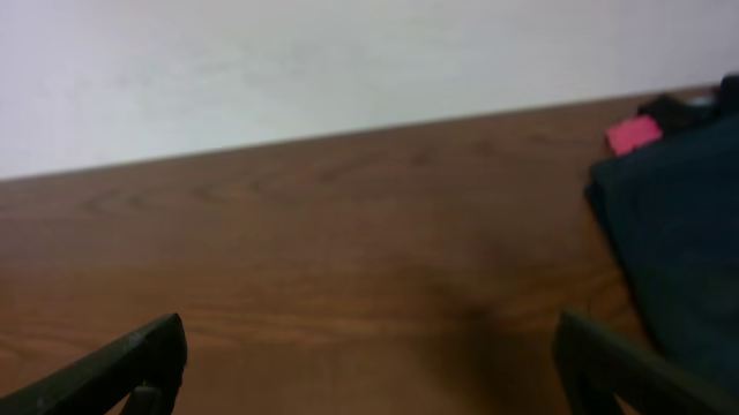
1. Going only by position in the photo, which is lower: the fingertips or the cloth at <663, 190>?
The fingertips.
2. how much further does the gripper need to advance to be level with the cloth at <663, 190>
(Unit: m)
Approximately 0.254 meters.
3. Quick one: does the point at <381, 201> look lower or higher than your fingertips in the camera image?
Higher.
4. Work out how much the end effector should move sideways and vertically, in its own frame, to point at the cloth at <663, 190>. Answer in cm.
Right: 27.8 centimeters, down: 6.1 centimeters.
